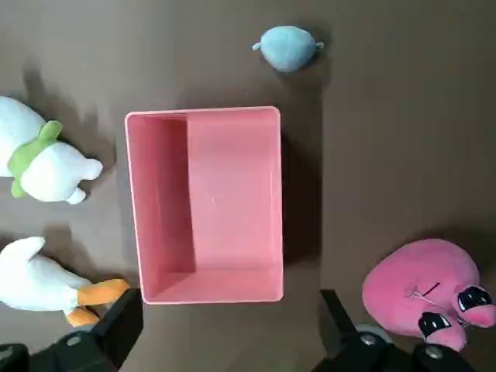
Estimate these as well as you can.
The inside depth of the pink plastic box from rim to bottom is 9.8 centimetres.
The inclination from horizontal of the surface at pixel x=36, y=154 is 25°.
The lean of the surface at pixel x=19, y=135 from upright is 54°.
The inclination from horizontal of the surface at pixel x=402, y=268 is 89°.
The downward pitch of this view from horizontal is 81°.
